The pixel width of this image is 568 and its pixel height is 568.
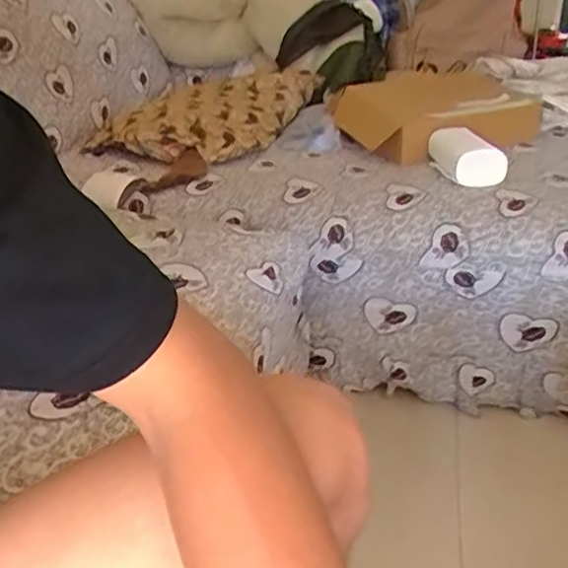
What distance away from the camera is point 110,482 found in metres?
0.308

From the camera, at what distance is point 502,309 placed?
100.7cm

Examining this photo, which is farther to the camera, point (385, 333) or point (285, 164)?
point (285, 164)

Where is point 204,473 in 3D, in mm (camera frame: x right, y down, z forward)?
(-33, 80, 253)

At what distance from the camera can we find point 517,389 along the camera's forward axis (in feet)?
3.560

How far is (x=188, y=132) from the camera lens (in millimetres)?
1271

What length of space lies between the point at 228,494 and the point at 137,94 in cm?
152.3

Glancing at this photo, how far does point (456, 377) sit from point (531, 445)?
190 millimetres

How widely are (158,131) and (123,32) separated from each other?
55.1 cm

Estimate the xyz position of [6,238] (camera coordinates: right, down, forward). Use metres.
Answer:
(-0.104, -0.017, 0.225)

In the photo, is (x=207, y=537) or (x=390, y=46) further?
(x=390, y=46)

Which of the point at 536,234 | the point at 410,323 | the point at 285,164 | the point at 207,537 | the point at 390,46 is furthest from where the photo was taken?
the point at 390,46

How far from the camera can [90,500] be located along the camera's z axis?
1.010ft

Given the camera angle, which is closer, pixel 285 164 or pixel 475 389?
pixel 475 389

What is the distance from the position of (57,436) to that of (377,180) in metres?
0.798

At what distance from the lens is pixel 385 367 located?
3.651 feet

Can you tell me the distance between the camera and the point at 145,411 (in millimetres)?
270

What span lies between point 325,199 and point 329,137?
1.058 feet

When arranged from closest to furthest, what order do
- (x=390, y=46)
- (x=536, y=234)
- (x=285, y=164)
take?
(x=536, y=234) → (x=285, y=164) → (x=390, y=46)

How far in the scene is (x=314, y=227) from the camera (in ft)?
3.479

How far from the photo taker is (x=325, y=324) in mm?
1129

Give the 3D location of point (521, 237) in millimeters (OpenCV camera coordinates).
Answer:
(378, -75, 959)

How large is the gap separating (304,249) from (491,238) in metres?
0.301
